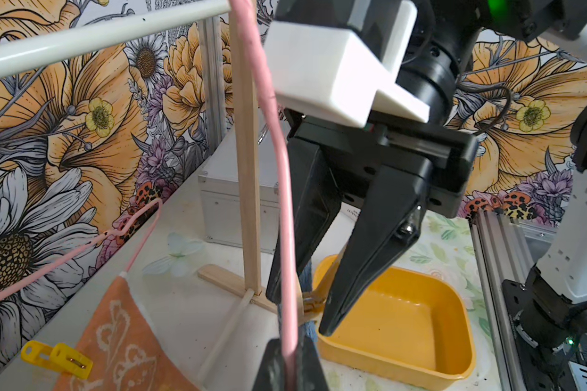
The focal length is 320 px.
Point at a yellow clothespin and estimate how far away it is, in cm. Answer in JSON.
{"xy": [60, 359], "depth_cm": 22.6}
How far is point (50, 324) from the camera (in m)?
0.52
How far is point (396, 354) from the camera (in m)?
0.51
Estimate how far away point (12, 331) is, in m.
0.48
